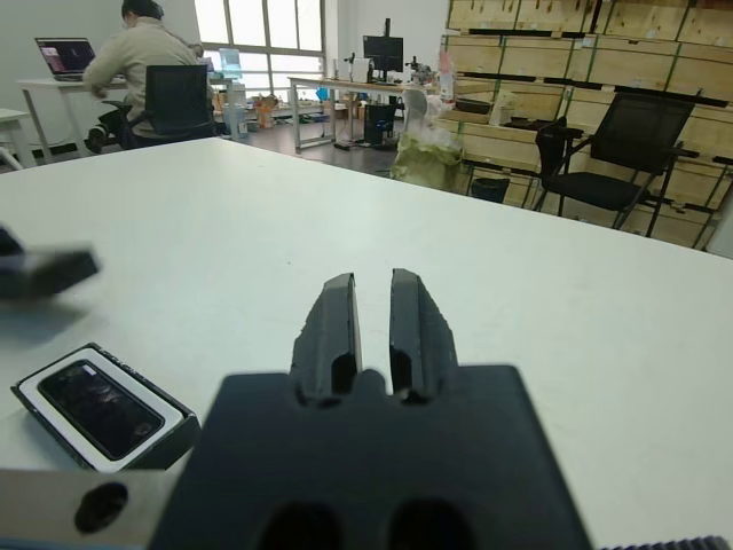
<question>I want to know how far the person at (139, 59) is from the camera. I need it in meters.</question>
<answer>1.77m</answer>
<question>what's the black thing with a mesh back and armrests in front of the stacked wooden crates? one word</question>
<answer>chair</answer>
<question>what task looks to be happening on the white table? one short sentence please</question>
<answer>a robot gripper seems to be working with a small phone box on the table.</answer>
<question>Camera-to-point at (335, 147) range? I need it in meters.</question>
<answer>4.01m</answer>
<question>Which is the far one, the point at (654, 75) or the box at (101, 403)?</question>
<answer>The point at (654, 75)</answer>
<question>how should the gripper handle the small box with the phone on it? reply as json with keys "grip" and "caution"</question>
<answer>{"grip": "hold it gently by its opposite sides", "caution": "don't squeeze hard or tip it over"}</answer>
